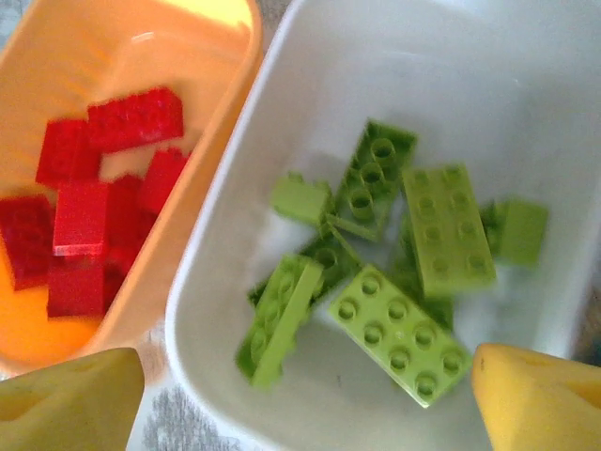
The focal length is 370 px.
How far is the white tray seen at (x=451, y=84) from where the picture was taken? 23cm
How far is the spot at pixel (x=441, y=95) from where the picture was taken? 23cm
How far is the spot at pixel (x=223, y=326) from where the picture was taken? 20cm
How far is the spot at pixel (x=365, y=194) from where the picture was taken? 21cm
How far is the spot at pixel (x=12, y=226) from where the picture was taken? 24cm
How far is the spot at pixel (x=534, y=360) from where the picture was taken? 8cm
